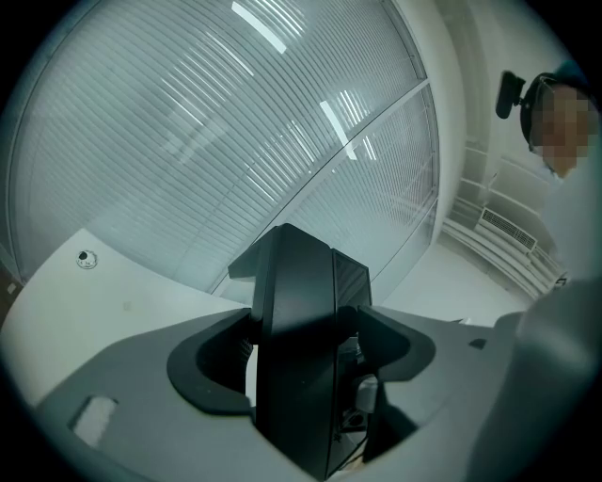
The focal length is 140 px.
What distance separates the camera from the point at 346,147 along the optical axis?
43.6 cm

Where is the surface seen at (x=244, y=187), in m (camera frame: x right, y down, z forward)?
(-0.178, -0.160, 0.401)

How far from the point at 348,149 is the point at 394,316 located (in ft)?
1.757

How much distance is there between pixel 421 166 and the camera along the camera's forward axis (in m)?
0.785

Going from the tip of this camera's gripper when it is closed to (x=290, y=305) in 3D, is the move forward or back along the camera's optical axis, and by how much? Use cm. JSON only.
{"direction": "back", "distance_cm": 2.3}

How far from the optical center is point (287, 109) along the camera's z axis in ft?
1.071

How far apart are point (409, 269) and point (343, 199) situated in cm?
207.6

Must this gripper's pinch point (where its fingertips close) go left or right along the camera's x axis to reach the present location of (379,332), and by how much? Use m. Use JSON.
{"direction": "right", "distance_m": 0.041}

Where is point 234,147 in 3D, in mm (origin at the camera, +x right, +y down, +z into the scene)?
(-187, -257, 329)

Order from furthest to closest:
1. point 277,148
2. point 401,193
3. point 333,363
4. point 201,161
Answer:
point 401,193 → point 277,148 → point 201,161 → point 333,363

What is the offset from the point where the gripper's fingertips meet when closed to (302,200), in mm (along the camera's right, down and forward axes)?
(-8, -188, 355)

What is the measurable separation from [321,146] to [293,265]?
47.9cm

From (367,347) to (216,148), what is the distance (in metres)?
0.486

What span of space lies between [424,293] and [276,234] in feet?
8.375

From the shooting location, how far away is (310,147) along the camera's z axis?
420 millimetres

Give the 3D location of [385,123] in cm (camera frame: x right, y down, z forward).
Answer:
(37.8, -53.2, 48.5)

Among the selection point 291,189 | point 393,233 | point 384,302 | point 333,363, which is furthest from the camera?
point 384,302

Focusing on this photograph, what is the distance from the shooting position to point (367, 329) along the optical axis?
3.46 inches

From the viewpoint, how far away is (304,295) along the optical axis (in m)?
0.095

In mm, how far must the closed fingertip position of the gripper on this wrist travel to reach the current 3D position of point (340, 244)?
659

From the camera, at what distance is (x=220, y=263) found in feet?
1.593

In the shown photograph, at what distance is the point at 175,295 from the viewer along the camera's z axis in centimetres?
34.7

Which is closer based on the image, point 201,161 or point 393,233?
point 201,161

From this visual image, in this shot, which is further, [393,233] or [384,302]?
[384,302]

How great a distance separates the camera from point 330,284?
0.350 ft

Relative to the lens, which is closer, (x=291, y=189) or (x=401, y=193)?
(x=291, y=189)

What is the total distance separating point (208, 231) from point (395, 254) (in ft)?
4.798
